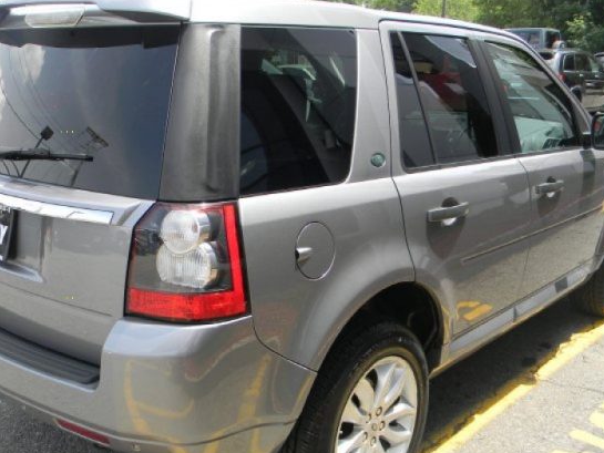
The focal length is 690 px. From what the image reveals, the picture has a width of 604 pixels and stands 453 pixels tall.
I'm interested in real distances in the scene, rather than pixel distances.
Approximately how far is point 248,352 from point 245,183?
1.61 feet

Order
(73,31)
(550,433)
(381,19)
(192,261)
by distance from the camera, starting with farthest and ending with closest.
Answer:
(550,433)
(381,19)
(73,31)
(192,261)

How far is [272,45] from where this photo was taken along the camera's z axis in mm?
2187

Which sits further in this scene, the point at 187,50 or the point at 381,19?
the point at 381,19

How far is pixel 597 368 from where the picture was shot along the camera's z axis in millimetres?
3994

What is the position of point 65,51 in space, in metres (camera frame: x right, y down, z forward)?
(-0.77, -0.57, 2.25)

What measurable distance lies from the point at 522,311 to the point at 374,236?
57.8 inches

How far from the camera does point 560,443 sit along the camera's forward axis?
3.18 metres

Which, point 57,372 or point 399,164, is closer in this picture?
point 57,372

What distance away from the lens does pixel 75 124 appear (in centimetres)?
214

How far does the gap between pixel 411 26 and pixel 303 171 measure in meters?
1.00

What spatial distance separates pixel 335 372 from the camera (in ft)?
7.50

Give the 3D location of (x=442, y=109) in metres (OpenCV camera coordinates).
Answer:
(0.59, -0.49, 2.92)

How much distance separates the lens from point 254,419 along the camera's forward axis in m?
2.04

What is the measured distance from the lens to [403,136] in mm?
2629

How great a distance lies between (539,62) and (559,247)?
1.01 meters

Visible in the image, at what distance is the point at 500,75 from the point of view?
131 inches

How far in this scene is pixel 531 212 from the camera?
10.9ft

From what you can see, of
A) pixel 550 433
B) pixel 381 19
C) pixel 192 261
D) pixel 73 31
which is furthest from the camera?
pixel 550 433

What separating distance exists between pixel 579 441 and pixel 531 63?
1.95m

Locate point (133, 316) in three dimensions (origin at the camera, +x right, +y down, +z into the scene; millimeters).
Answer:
(-482, 257, 1954)

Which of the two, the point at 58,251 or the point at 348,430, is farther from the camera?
the point at 348,430

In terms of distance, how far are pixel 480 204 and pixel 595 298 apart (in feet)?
7.02
